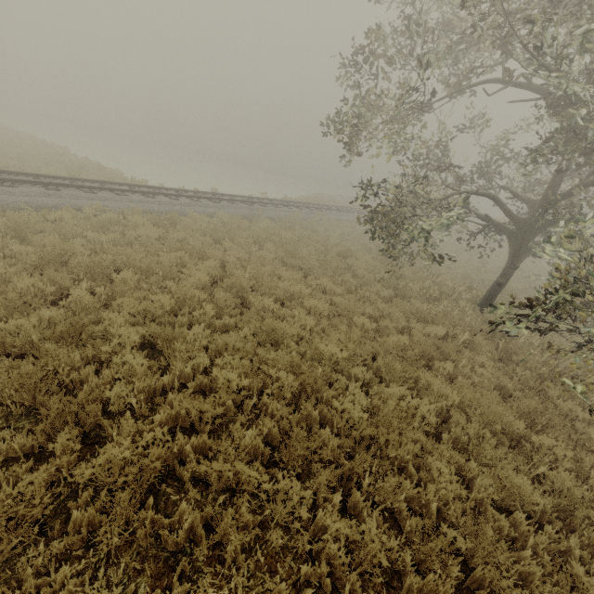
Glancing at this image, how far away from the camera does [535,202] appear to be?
10008mm

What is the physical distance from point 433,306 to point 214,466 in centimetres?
847

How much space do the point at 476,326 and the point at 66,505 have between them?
9.64 metres

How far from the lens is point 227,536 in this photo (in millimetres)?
3021

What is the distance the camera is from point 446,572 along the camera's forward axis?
3043 millimetres

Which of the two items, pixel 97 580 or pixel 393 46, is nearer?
pixel 97 580

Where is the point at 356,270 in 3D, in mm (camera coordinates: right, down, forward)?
(2408, -1064, 11945)

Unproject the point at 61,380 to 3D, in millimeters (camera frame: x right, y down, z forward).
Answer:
(-3296, 1164, 4160)

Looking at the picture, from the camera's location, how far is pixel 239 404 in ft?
16.2

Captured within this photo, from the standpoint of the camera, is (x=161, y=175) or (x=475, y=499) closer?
(x=475, y=499)

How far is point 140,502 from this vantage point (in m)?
3.33

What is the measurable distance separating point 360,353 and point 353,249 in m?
9.25

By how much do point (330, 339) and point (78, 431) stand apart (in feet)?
15.2

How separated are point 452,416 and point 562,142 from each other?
7.42 metres

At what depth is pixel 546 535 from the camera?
3.93 m

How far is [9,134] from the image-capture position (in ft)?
75.8

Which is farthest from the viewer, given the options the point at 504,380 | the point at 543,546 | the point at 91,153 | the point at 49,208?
the point at 91,153

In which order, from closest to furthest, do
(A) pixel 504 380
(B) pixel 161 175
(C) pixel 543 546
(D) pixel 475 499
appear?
(C) pixel 543 546
(D) pixel 475 499
(A) pixel 504 380
(B) pixel 161 175

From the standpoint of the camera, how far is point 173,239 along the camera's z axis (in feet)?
33.8

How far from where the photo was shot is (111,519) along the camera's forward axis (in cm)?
288

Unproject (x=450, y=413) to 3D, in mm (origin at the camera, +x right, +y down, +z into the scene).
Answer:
(2756, 2090, 5328)

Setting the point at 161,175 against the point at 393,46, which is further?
the point at 161,175
